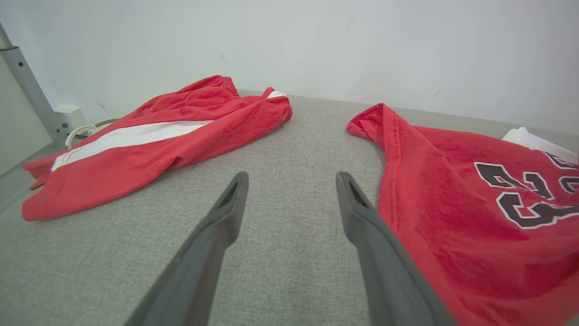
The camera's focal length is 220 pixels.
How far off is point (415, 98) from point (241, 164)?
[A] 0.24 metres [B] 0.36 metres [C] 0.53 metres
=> [C] 0.53 metres
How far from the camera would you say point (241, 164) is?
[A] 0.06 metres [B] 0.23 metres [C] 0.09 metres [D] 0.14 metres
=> [B] 0.23 metres
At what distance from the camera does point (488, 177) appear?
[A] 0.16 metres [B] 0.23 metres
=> [B] 0.23 metres
